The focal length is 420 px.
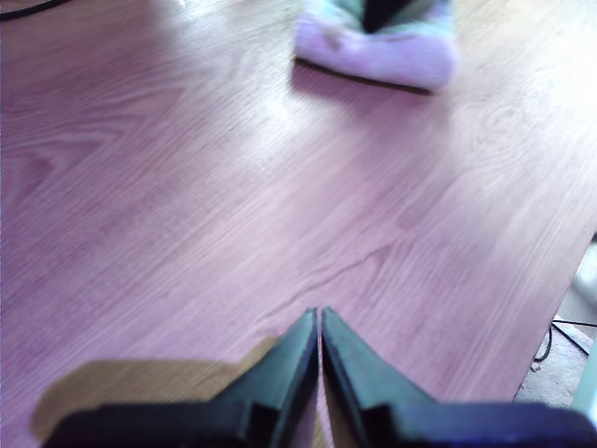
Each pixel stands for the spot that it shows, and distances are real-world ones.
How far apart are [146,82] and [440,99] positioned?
0.749ft

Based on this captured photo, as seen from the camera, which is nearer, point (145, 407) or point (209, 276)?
point (145, 407)

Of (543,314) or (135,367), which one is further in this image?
(543,314)

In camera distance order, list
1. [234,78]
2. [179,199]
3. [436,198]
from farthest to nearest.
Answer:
1. [234,78]
2. [436,198]
3. [179,199]

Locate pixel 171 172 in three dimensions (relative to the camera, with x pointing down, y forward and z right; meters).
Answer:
(-0.035, 0.258, -0.082)

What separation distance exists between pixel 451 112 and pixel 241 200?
0.633 ft

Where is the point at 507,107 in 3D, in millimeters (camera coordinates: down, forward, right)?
(-102, 356, 170)

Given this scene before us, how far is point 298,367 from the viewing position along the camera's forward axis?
0.306 feet

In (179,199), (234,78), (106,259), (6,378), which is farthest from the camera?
(234,78)

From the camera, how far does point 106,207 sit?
236mm

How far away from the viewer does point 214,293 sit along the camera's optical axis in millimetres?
218

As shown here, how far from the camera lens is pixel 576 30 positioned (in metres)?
0.462

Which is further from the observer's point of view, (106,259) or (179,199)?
(179,199)

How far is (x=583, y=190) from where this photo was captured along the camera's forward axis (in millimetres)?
312

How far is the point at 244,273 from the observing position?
8.94 inches

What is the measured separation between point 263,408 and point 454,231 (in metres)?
0.231

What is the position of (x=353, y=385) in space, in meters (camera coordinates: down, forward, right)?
(0.031, 0.085, 0.010)

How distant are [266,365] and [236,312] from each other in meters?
0.123

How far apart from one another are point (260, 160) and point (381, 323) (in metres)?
0.129

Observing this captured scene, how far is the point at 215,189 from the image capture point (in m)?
0.256

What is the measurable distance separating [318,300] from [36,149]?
188 mm

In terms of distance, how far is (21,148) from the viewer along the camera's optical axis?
0.817ft

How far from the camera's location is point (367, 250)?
9.82 inches
